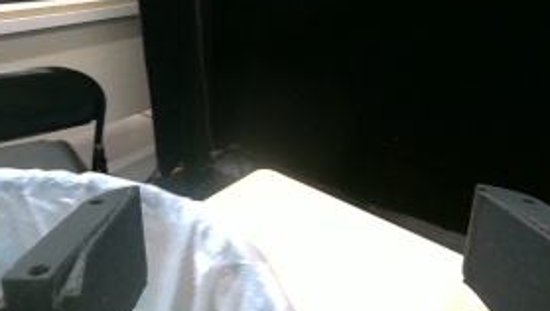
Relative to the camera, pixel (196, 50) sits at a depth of 155 cm.
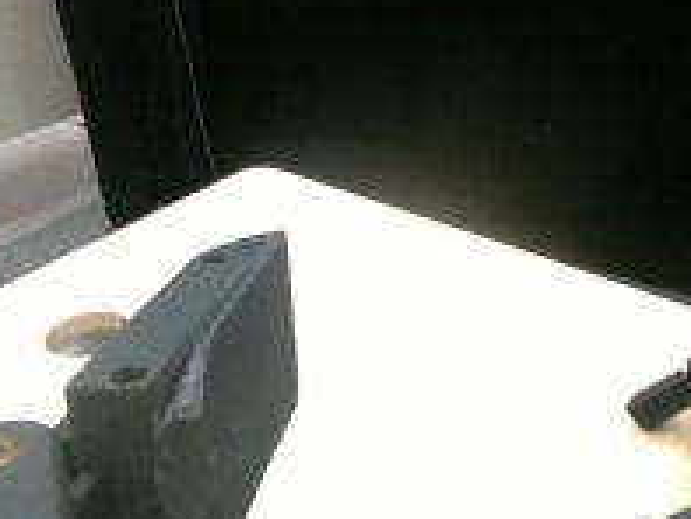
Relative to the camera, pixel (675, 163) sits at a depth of 125 cm.
